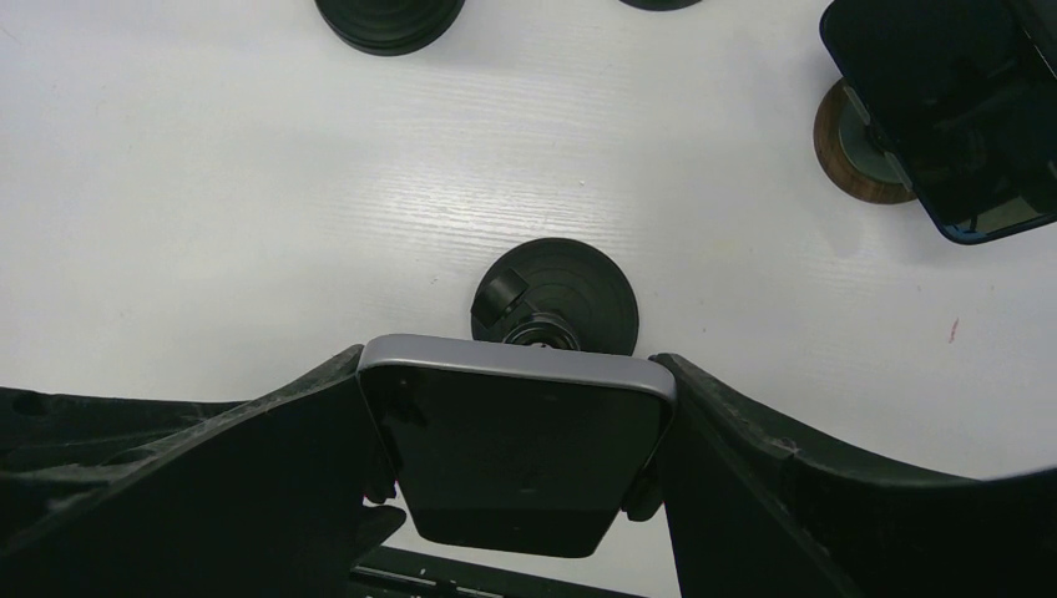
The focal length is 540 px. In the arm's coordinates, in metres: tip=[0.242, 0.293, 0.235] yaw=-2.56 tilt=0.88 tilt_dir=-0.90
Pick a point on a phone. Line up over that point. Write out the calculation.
Phone: pixel (522, 429)
Going straight down, the gripper lands at: (515, 362)
Offset right in the image ≈ 0.005 m
Offset up in the image ≈ -0.012 m
Image right, in the arm's axes = (cos(yaw), sin(yaw)) = (cos(-2.56), sin(-2.56)) = (-0.836, -0.549)
Image up, in the arm's axes = (-sin(yaw), cos(yaw)) = (0.549, -0.836)
Move = offset right × image right + offset up × image up = 0.005 × (-0.836, -0.549) + (-0.012) × (0.549, -0.836) = (-0.011, 0.007) m
Target = tip + move = (0.242, 0.293) + (-0.011, 0.007) = (0.231, 0.300) m
Distance to move = √((-0.011)² + 0.007²) = 0.013 m
Lined up before moving (within 0.02 m)? 0.013 < 0.02, so yes
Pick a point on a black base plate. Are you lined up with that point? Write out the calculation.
Black base plate: pixel (581, 292)
Going straight down, the gripper lands at: (515, 362)
Offset right in the image ≈ 0.017 m
Offset up in the image ≈ 0.022 m
Image right, in the arm's axes = (cos(yaw), sin(yaw)) = (cos(-2.56), sin(-2.56)) = (-0.836, -0.549)
Image up, in the arm's axes = (-sin(yaw), cos(yaw)) = (0.549, -0.836)
Move = offset right × image right + offset up × image up = 0.017 × (-0.836, -0.549) + 0.022 × (0.549, -0.836) = (-0.002, -0.028) m
Target = tip + move = (0.242, 0.293) + (-0.002, -0.028) = (0.240, 0.265) m
Distance to move = √((-0.002)² + (-0.028)²) = 0.028 m
Lined up (within 0.02 m)? 0.028 ≥ 0.02, so no
